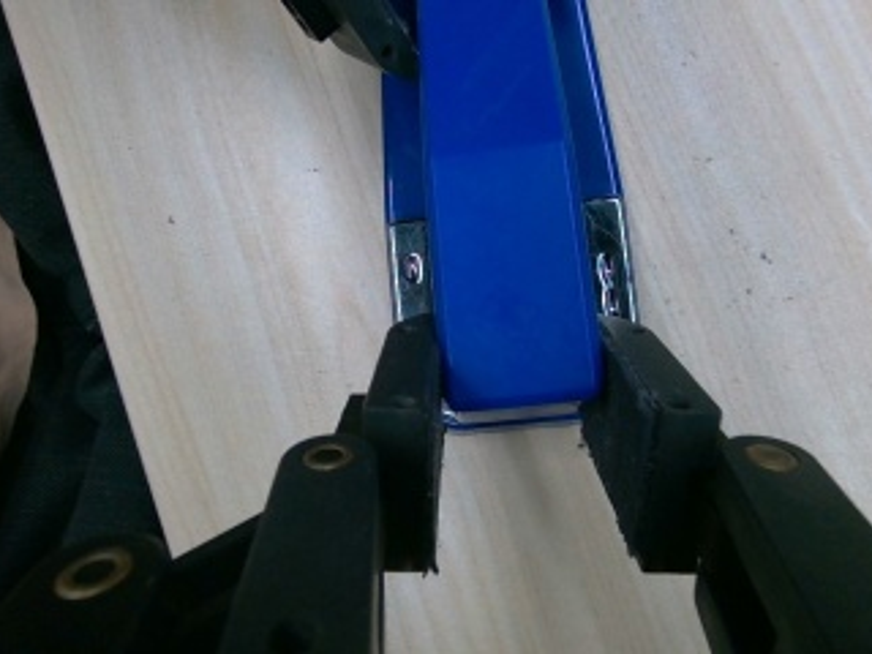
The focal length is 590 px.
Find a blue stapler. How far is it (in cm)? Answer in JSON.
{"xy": [502, 186], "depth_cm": 8.6}
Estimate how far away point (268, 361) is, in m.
0.152
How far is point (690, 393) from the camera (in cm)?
7.3
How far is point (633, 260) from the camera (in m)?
0.146
